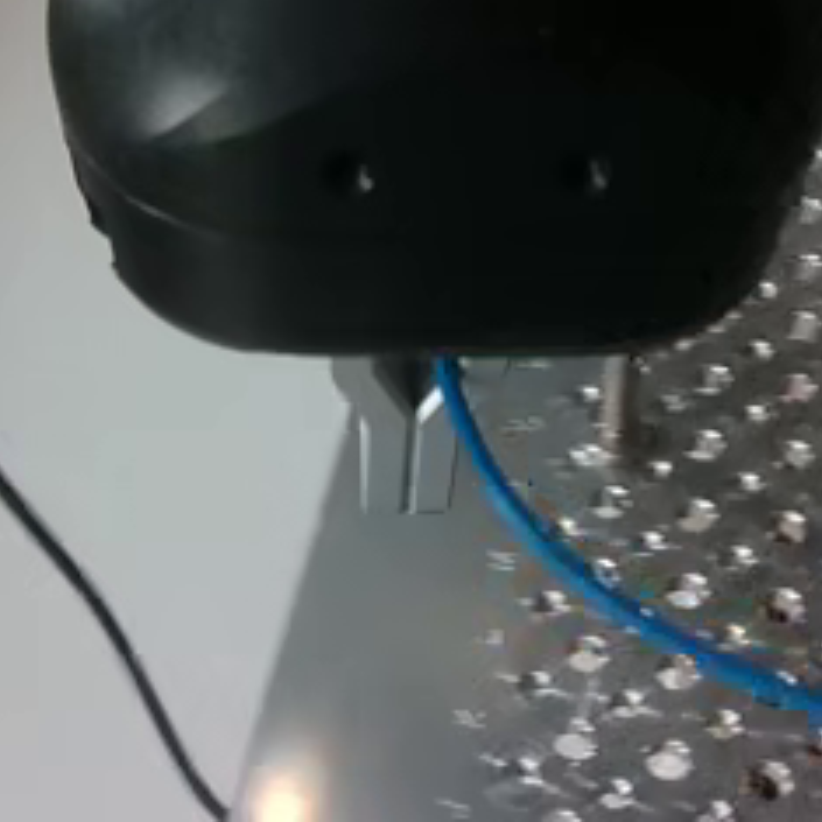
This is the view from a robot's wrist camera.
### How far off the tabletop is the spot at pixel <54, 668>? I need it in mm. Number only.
0

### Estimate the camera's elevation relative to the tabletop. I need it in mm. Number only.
246

